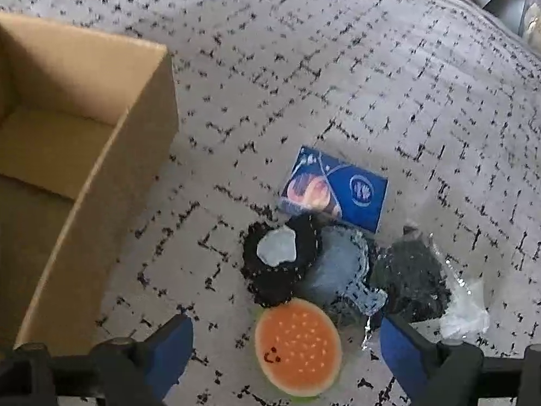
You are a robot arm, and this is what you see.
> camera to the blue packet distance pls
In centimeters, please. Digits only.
28.6
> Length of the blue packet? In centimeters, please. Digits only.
7.0
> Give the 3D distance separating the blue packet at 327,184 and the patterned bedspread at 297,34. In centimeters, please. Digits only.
20.4
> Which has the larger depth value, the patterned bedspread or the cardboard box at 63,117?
patterned bedspread
